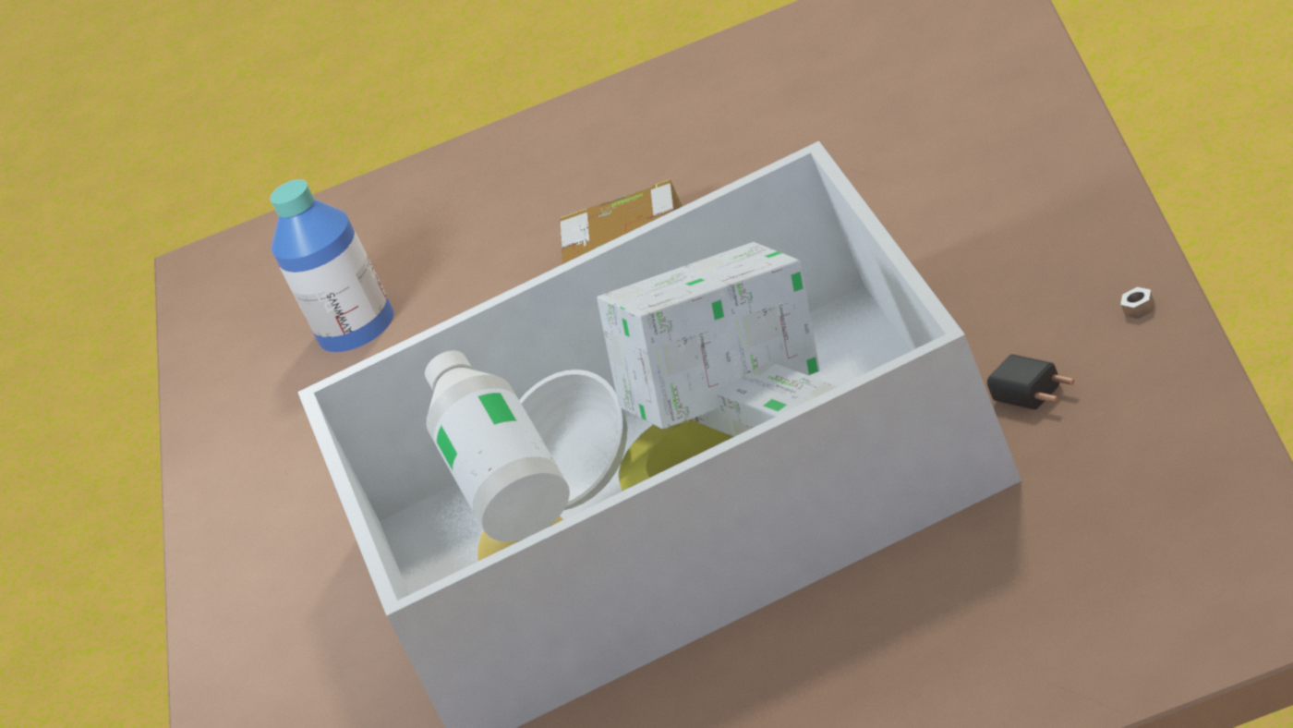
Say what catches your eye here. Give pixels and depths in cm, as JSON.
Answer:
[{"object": "box", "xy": [706, 331], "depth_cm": 237.4}, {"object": "plug", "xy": [1025, 382], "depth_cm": 239.2}]

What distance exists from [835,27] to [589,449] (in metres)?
0.586

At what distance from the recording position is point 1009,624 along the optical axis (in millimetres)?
2231

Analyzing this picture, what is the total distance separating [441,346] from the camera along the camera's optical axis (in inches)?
99.20

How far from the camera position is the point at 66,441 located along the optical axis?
434.0 cm

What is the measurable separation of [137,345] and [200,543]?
1.860m

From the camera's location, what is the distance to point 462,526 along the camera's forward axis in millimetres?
2528

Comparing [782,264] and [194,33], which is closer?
[782,264]

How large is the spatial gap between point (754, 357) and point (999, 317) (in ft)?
0.666

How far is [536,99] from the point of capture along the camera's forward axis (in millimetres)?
4604

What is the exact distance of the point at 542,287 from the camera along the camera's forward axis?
8.267 feet

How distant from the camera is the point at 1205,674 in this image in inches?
83.78

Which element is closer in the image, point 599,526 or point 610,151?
point 599,526

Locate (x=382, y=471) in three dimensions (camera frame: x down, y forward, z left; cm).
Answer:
(7.5, 255.3, 18.4)

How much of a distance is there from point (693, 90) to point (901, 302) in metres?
0.536

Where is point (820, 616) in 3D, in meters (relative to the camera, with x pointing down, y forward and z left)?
(0.159, 2.305, -0.110)

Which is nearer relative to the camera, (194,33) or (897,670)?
(897,670)

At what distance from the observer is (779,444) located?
2.281m
